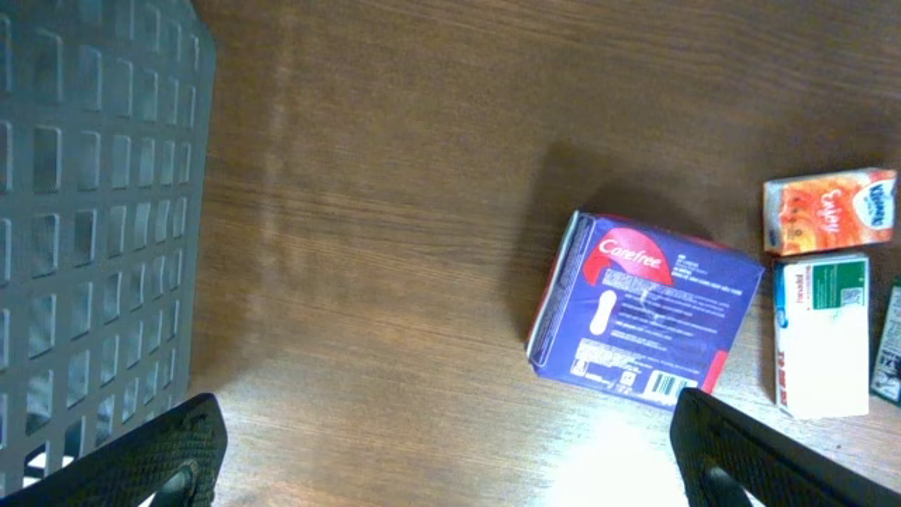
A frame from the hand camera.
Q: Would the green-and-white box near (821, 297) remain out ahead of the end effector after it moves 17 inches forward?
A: no
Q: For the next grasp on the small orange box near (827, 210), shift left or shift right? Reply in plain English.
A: Right, that's it.
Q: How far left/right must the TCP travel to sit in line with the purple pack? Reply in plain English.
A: For the purple pack: 5.1 inches right.
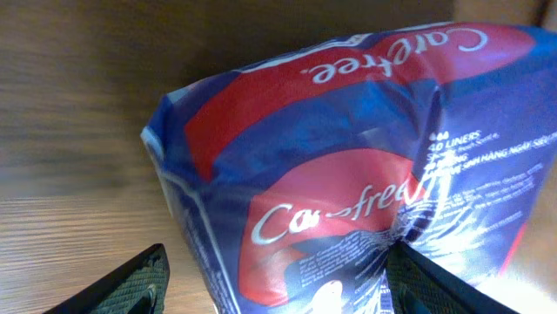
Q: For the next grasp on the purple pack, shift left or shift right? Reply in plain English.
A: Right, that's it.
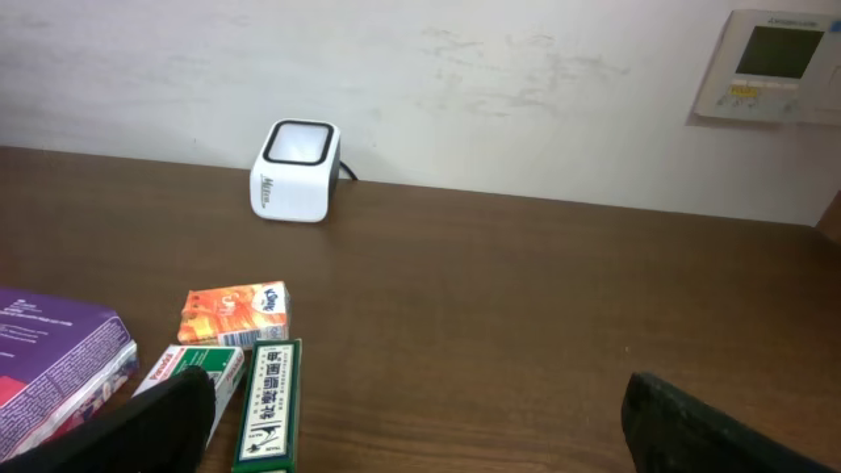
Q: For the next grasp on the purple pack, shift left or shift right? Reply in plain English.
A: Left, that's it.
